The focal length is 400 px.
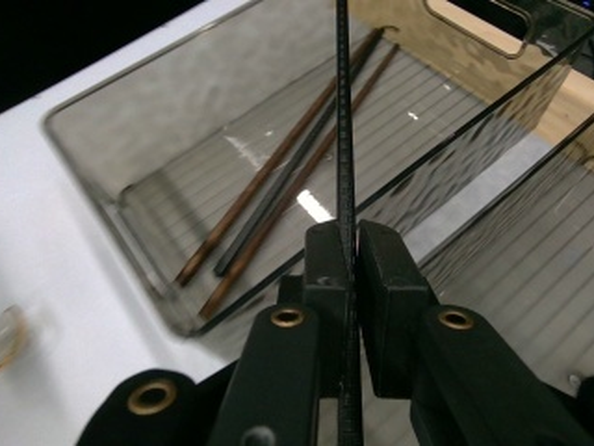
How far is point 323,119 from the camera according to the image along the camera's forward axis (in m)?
0.287

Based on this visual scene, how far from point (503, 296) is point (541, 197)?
0.070 m

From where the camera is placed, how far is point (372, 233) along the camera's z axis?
0.092m

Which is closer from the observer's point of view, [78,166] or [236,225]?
[78,166]

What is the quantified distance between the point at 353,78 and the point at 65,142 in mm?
199

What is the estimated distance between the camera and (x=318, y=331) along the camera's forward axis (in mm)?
66

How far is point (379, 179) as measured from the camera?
0.853ft

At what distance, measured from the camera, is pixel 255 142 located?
28.7 cm

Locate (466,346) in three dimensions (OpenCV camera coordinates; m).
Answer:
(0.026, 0.019, 0.061)

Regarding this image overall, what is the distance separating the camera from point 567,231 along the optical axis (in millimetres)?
228

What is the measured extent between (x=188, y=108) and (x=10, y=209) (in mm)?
147

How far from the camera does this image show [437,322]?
67mm

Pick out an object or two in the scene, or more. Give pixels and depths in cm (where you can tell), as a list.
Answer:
- smoky-grey ribbed bin (103, 151): 25.0 cm
- dark ridged chopstick (342, 121)

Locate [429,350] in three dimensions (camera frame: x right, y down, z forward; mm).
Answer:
(21, 20, 64)

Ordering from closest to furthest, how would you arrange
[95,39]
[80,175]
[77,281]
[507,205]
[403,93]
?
[507,205] < [80,175] < [77,281] < [403,93] < [95,39]

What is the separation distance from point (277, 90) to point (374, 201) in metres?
0.172

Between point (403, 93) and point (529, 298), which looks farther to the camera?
point (403, 93)

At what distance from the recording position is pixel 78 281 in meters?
0.253
